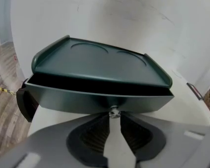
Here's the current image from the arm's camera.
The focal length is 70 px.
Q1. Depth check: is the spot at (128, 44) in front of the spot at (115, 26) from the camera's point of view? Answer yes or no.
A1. no

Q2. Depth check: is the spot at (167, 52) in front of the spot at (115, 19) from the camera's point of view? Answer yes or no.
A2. no

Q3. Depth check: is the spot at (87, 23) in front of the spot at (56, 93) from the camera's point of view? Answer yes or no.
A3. no

